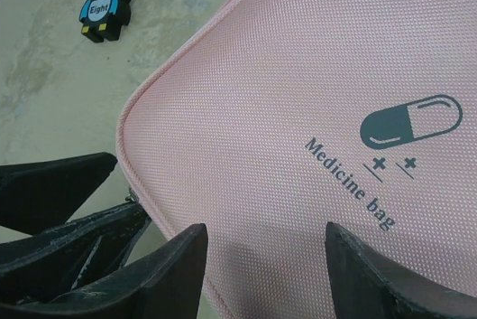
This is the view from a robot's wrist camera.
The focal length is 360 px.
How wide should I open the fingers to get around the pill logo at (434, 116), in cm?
Approximately 1.6 cm.
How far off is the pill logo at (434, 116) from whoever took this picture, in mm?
Approximately 141 mm.
